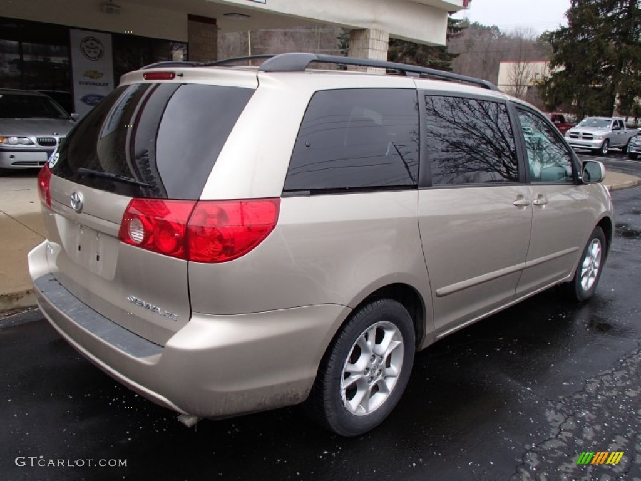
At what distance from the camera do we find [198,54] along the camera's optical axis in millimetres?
12359

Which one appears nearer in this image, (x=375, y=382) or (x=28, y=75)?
(x=375, y=382)

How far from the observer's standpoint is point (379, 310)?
2.49 m

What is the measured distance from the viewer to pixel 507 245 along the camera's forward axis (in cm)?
329

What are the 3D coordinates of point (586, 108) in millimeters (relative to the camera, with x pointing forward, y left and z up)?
(33125, -17581, 8718)

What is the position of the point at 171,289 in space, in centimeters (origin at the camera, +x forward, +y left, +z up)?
(203, 60, -20)

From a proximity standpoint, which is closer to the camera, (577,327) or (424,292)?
(424,292)

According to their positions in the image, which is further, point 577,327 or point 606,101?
point 606,101

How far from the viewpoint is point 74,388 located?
295 cm

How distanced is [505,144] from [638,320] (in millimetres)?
2331

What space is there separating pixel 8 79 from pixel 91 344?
11696 mm

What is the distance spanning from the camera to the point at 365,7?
1129 centimetres

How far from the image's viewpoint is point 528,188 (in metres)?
3.48

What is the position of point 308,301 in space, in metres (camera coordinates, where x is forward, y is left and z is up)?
(2.16, 0.05, -0.26)

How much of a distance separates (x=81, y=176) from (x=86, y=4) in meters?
10.6

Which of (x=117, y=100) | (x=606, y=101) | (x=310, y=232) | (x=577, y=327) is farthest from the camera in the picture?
(x=606, y=101)

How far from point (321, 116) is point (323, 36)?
44286mm

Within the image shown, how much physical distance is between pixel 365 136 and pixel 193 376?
1.38m

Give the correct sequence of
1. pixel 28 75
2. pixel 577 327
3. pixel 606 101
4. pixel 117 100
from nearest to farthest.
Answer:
pixel 117 100, pixel 577 327, pixel 28 75, pixel 606 101

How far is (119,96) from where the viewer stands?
2.68 metres

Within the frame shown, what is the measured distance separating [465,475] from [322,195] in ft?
4.98

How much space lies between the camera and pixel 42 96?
9891 mm

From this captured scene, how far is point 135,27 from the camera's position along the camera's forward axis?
1210cm
